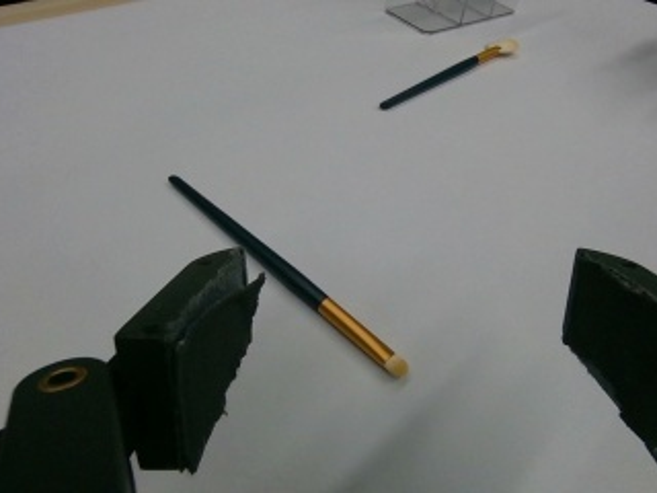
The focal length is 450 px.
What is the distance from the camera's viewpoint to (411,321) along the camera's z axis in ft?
0.62

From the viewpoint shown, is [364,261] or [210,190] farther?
[210,190]

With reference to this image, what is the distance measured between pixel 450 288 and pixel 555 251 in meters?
0.06

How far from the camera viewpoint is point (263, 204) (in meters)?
0.23

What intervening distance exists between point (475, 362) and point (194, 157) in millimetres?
182

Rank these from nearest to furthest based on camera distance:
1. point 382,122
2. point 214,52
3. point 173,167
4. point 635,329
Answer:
point 635,329 < point 173,167 < point 382,122 < point 214,52

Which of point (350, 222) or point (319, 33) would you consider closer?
point (350, 222)

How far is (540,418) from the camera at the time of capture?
0.528 ft

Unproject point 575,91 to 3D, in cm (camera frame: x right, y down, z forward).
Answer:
(19.2, -12.1, 32.8)

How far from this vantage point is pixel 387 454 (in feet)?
0.50

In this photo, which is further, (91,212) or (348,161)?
(348,161)

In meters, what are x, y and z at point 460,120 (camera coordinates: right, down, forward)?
(0.090, -0.085, 0.293)

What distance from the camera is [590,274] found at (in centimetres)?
8.4

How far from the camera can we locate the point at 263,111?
11.29 inches

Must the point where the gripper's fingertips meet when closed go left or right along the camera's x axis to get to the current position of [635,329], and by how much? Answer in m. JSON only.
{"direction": "right", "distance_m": 0.034}

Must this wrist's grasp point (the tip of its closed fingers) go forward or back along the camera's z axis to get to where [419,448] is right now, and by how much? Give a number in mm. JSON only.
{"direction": "forward", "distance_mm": 41}

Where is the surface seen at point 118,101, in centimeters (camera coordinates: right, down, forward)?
(-12.9, -8.9, 28.6)

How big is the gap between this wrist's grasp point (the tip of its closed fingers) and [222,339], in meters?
0.05

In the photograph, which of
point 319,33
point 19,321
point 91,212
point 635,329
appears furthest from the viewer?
point 319,33

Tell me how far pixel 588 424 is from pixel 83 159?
270 millimetres

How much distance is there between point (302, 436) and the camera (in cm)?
15.5

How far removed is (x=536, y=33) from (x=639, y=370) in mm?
418

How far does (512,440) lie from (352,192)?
5.56 inches

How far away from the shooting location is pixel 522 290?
0.20 m

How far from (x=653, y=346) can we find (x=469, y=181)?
19.1 cm

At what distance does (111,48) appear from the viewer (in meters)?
0.33

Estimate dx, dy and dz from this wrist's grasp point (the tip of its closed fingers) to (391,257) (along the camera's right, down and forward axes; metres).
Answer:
(0.010, -0.002, 0.099)
